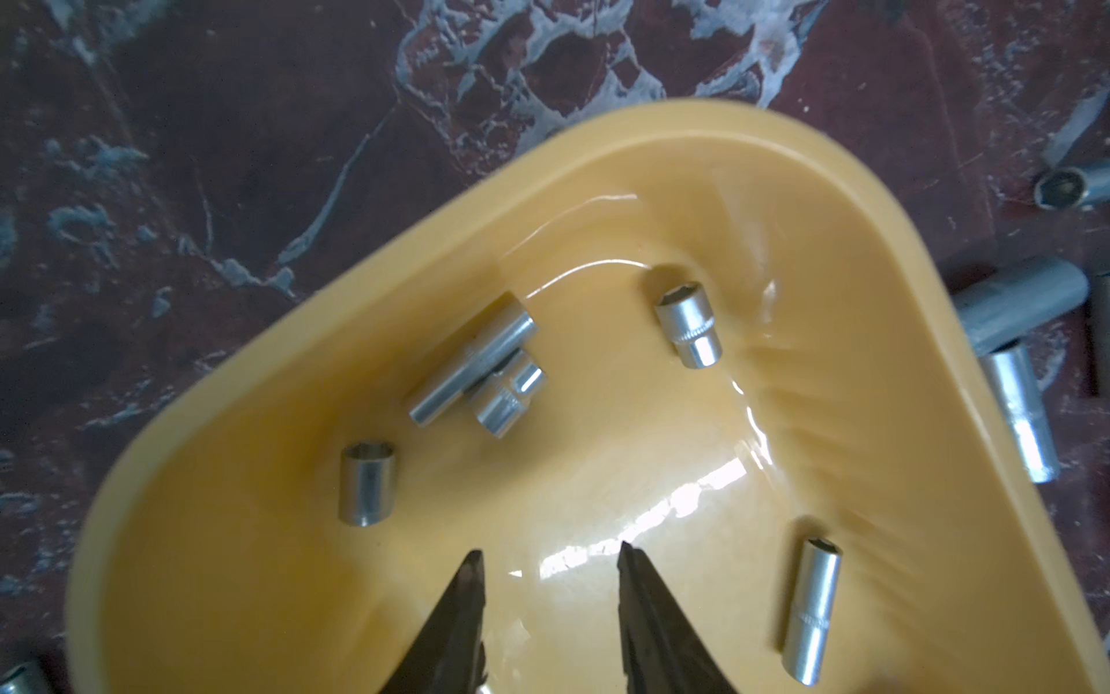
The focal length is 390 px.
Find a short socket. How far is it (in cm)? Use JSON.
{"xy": [684, 309], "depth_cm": 11.7}
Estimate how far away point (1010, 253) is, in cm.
14.2
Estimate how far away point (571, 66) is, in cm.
12.3
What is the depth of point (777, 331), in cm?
11.2
